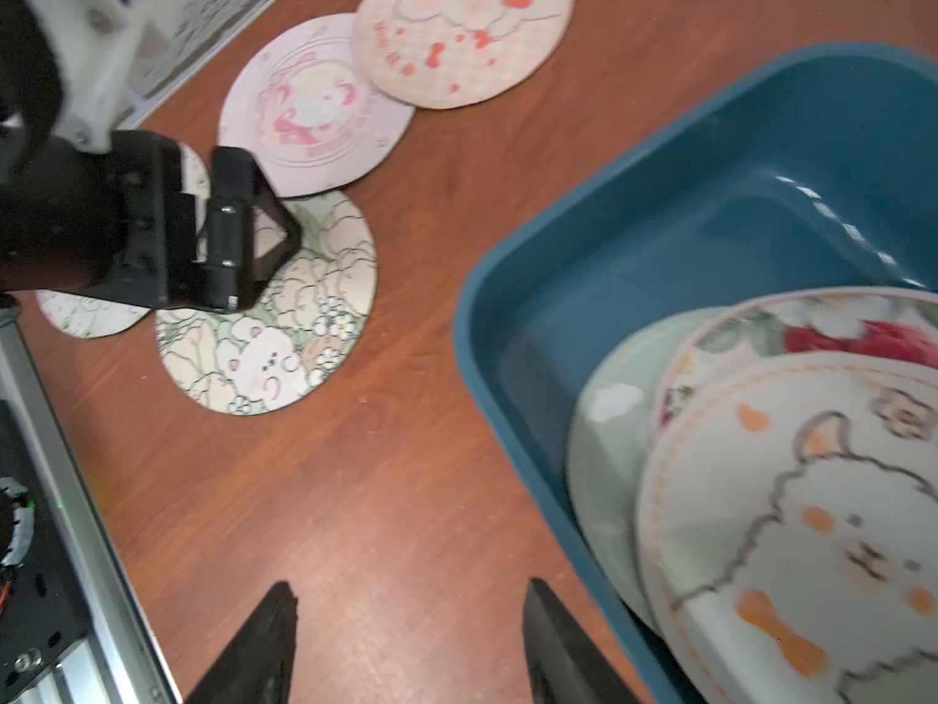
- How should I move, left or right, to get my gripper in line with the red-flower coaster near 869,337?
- My answer: right.
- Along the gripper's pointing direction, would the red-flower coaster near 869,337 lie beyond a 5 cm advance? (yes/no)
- Yes.
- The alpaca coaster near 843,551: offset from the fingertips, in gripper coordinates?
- It's 17.9 cm right, 5.4 cm down and 6.4 cm forward.
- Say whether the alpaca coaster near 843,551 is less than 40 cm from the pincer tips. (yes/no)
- Yes.
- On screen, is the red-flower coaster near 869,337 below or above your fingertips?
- The red-flower coaster near 869,337 appears above the fingertips in the photo.
